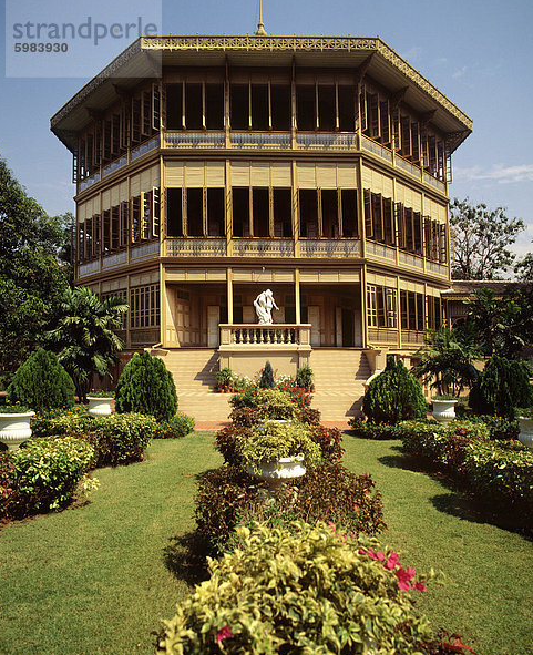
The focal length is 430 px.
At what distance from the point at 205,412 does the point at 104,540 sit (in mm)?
8024

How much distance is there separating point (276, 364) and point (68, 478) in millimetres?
10556

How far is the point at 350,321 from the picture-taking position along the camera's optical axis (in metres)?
22.3

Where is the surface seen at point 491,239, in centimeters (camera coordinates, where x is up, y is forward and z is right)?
(728, 3568, 1871)

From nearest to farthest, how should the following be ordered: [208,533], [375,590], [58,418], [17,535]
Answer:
1. [375,590]
2. [208,533]
3. [17,535]
4. [58,418]

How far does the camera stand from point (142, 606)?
143 inches

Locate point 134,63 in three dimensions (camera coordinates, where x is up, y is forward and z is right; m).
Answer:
(11.56, 18.74, -5.78)

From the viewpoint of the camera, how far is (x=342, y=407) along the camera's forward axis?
13381 mm

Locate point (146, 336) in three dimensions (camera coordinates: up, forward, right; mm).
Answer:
(-394, 19025, -5329)

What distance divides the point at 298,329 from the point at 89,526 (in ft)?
39.1

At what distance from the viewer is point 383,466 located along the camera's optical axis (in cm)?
837

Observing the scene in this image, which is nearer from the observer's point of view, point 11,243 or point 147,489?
point 147,489

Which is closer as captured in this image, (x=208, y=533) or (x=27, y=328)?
(x=208, y=533)

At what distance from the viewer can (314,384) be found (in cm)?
1545

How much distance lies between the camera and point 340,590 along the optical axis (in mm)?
2205

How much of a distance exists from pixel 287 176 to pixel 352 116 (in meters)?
5.53

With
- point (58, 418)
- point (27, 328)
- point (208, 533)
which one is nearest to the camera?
point (208, 533)

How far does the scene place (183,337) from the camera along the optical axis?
65.3 feet

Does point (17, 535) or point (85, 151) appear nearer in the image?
point (17, 535)

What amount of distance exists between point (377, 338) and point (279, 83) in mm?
12186

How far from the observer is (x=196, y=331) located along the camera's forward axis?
69.2 feet

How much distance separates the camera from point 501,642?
3.22 m

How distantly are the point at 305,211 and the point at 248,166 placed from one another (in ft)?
14.0
